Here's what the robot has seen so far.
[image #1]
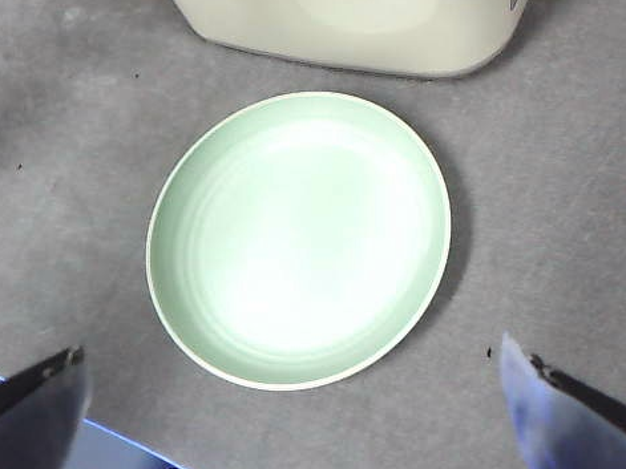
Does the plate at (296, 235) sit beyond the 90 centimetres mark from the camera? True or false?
false
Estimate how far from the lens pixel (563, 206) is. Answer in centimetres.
roughly 36.2 centimetres
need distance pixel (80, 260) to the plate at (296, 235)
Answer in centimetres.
roughly 16.7 centimetres
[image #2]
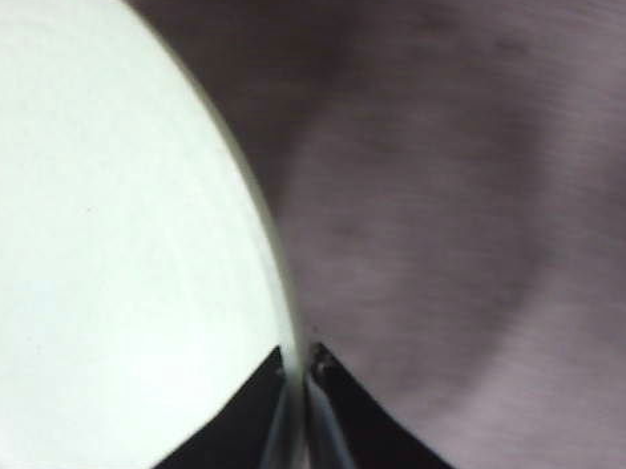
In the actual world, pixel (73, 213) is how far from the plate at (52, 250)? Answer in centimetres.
roughly 1.4 centimetres
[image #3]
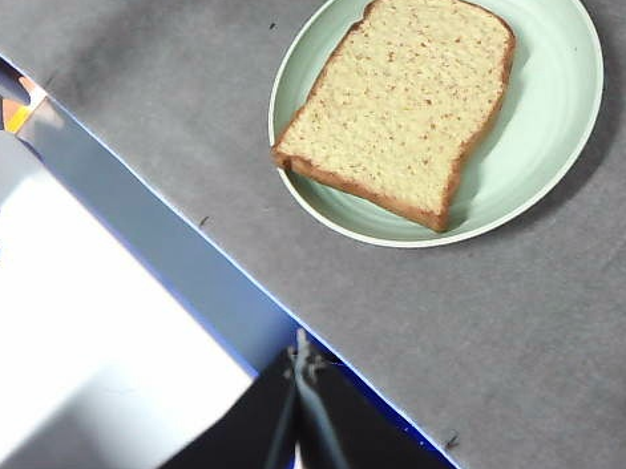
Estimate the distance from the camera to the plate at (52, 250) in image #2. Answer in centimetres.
roughly 16.8 centimetres
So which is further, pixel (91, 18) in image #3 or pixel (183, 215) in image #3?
pixel (91, 18) in image #3
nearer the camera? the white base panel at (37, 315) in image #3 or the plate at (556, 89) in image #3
the plate
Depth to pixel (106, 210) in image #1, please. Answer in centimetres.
roughly 44.8 centimetres
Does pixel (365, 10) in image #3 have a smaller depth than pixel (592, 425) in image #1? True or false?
false
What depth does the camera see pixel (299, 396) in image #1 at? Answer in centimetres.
roughly 36.4 centimetres
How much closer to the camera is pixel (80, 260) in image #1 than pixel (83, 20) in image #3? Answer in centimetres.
8.7 centimetres
